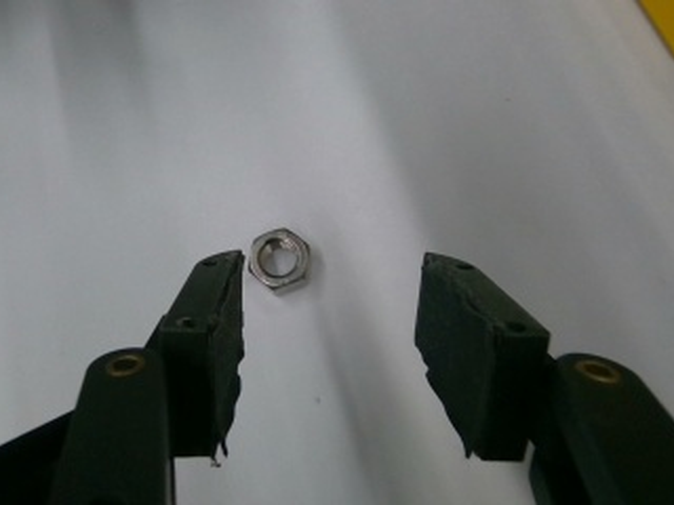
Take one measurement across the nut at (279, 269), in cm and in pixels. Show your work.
Real size ≈ 2.2 cm
Opposite edges: (279, 230), (279, 291)
Size in the image = 291 - 230 = 61 px
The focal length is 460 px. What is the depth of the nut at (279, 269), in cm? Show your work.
Depth = focal length * real size / size in the image = 460 * 2.2 / 61 = 16.6 cm
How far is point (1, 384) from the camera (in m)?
0.169
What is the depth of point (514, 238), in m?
0.165
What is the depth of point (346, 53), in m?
0.197
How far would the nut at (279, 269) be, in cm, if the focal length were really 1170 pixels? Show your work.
Depth = focal length * real size / size in the image = 1170 * 2.2 / 61 = 42.2 cm
